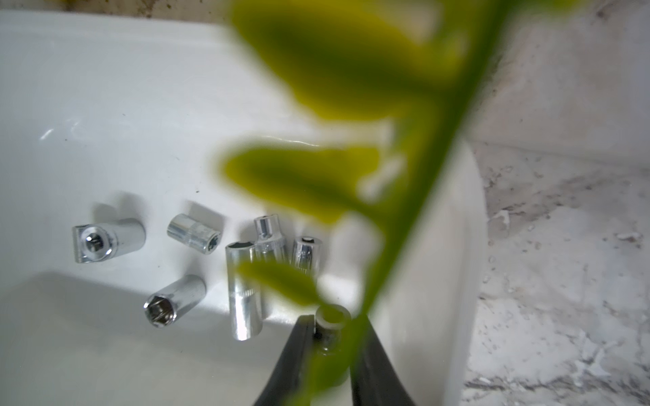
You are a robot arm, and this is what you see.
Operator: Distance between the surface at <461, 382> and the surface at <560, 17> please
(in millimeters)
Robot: 140 millimeters.
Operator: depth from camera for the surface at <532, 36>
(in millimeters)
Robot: 99 millimeters.
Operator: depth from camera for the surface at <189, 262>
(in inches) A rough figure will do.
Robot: 5 inches.
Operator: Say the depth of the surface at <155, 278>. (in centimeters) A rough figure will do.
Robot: 14 centimeters.
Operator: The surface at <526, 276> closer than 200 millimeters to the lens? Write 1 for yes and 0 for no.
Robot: 1
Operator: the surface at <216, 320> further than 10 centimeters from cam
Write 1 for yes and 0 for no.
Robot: 1
